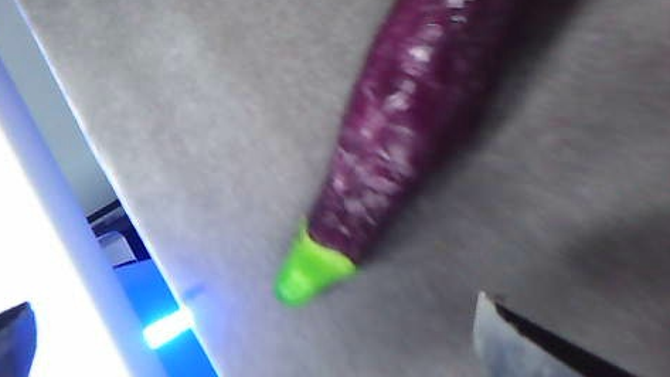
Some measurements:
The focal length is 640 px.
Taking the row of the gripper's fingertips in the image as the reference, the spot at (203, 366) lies below it.
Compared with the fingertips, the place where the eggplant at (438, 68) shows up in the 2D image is higher.
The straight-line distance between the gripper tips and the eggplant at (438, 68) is 7.7 cm.
